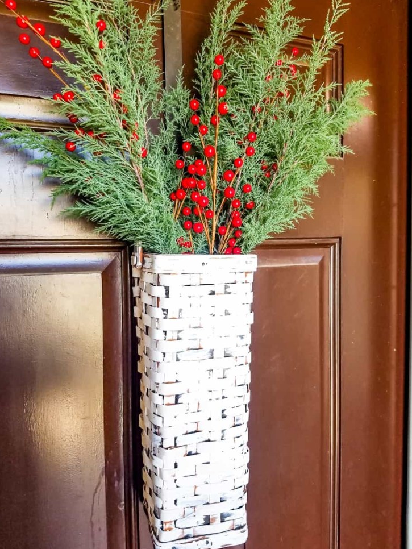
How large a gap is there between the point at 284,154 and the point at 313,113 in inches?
3.9

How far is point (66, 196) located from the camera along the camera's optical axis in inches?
21.2

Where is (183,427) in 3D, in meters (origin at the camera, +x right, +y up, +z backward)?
(-0.03, -0.17, -0.46)

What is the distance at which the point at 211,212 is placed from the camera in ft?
1.57

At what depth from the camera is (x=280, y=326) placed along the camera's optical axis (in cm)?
68

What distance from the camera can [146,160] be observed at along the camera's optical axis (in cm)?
48

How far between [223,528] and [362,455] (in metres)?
0.39

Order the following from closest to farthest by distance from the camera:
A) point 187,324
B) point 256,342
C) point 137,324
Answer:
point 187,324 < point 137,324 < point 256,342

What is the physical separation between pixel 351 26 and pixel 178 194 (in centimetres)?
50

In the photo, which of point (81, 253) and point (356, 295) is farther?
point (356, 295)

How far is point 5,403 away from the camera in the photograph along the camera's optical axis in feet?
1.73

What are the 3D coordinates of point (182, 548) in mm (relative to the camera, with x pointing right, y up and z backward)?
(-27, -320, -469)

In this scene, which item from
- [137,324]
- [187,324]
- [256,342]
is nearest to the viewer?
[187,324]

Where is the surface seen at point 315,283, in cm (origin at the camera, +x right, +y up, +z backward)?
(19, -2, -70)

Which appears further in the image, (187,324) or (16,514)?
(16,514)

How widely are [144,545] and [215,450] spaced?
0.85ft

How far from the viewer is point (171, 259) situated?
0.44 metres

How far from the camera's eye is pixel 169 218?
0.46 m

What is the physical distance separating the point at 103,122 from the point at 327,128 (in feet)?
0.92

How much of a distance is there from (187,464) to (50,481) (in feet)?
0.74

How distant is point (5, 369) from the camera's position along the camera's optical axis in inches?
20.6

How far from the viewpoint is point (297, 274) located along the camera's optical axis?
689mm

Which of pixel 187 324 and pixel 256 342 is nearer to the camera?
pixel 187 324
